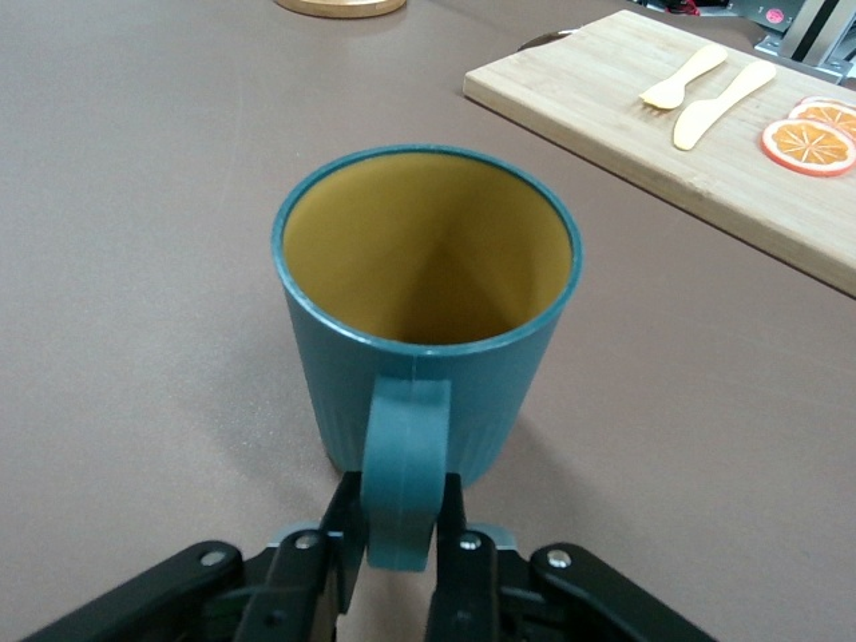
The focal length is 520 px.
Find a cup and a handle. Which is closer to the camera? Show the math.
Cup: at (430, 261), depth ≈ 19.4 cm
Handle: at (408, 415), depth ≈ 11.3 cm
Depths: 11.3 < 19.4
Closer to the camera: handle
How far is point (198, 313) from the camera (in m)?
0.239
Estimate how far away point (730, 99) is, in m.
0.380
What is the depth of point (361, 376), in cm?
12.4
